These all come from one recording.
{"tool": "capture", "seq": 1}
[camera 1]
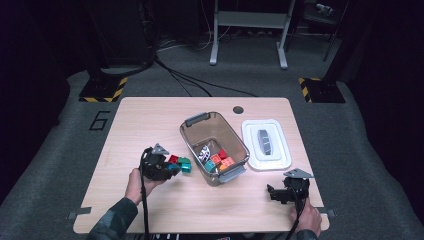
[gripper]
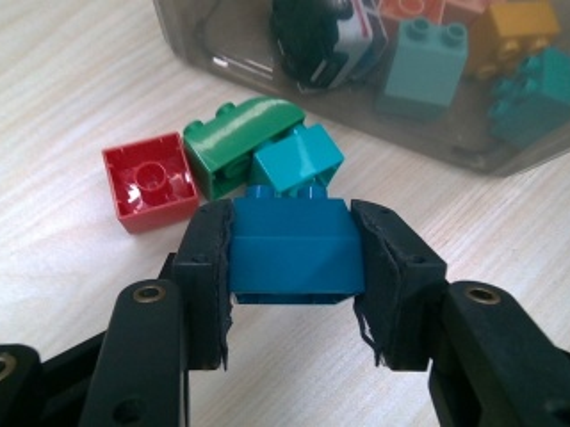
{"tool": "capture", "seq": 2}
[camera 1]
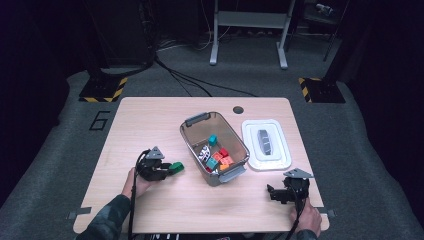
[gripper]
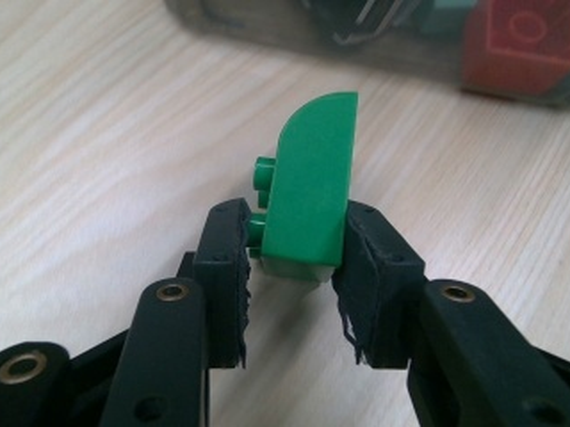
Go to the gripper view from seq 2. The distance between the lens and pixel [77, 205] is 12.5 cm.
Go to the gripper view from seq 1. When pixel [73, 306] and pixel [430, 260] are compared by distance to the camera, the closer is pixel [430, 260].
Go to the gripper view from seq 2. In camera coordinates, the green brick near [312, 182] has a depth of 9.1 cm.
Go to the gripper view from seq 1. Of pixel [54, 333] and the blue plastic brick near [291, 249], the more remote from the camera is pixel [54, 333].
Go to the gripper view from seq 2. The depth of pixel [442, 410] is 6.6 cm.
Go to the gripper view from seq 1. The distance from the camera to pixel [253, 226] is 10.2 cm.
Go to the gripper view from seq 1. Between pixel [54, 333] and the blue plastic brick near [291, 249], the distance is 11.2 cm.
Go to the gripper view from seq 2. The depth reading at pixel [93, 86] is 14.6 cm.
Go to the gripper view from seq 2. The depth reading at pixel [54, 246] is 11.8 cm.
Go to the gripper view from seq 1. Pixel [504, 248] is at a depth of 18.7 cm.
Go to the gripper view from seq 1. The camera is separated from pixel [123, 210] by 14.6 cm.
